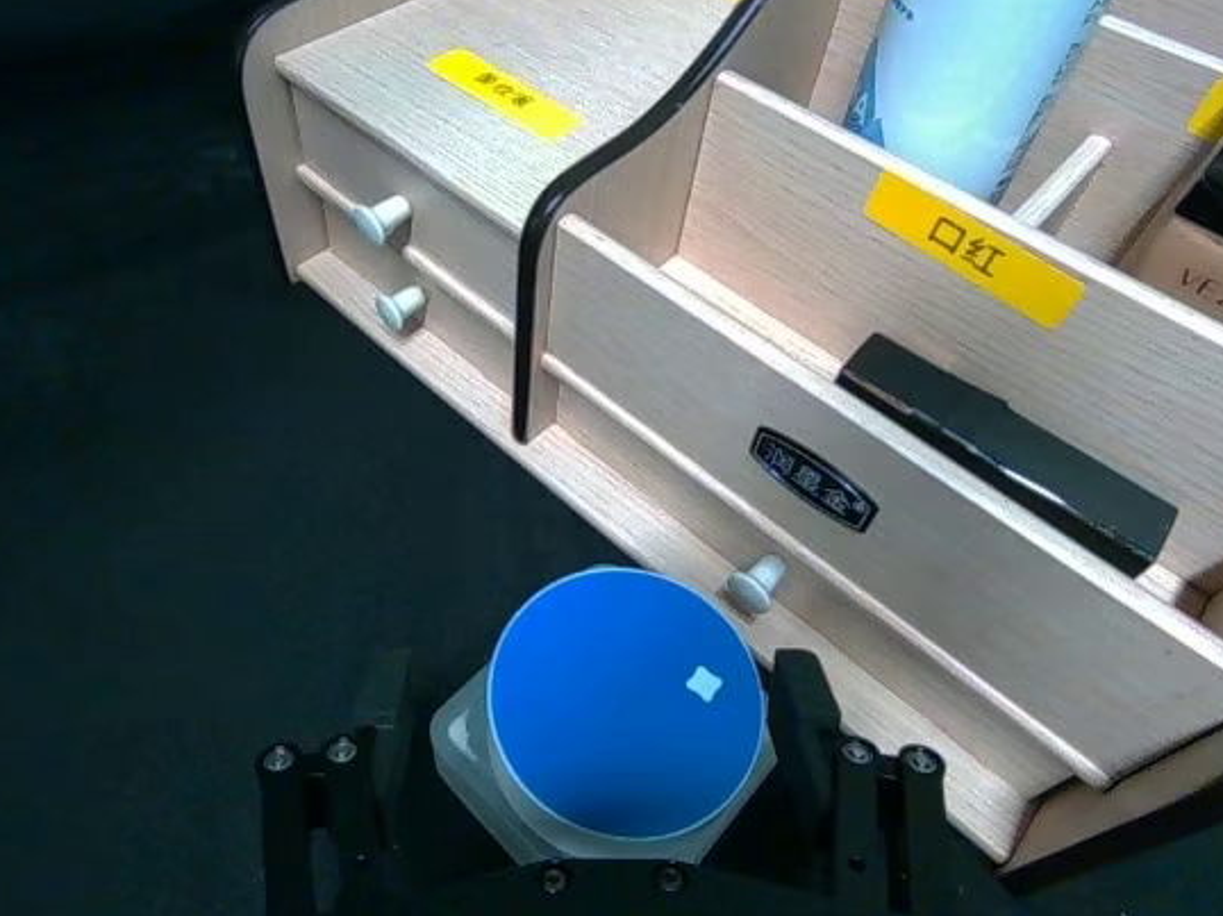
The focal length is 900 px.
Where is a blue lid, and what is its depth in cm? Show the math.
Position in the image: (619, 721)
Endpoints: (489, 703), (762, 703)
Apparent size = 762 − 489 = 273 px
Physical size ≈ 5.2 cm
Depth = focal length × physical size / apparent size = 900 × 5.2 / 273 = 17.1 cm
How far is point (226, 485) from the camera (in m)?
0.261
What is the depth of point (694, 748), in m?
0.166
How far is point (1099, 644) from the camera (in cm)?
16.0
